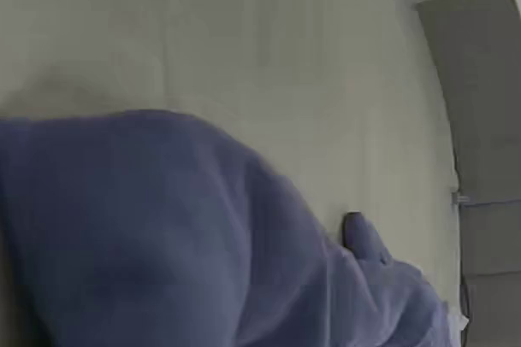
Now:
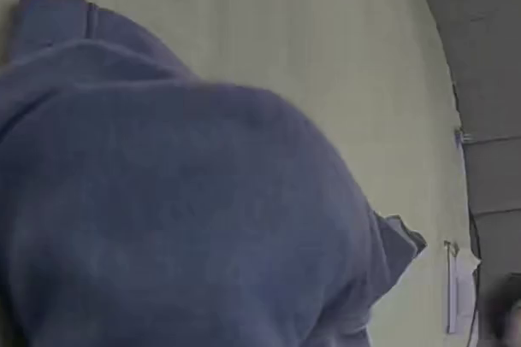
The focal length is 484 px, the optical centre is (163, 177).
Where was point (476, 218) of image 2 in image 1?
[468, 279]
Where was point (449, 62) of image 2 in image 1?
[451, 125]
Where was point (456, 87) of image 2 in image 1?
[456, 149]
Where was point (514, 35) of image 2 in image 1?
[516, 101]
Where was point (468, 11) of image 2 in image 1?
[473, 76]
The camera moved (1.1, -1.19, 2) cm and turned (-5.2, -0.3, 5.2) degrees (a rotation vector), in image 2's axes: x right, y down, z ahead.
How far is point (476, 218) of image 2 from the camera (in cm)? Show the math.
In image 1: (468, 279)
Lens distortion: too large to triangulate
Depth: about 88.2 cm
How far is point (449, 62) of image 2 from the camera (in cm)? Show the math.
In image 1: (451, 125)
Lens distortion: too large to triangulate
Depth: about 98.6 cm
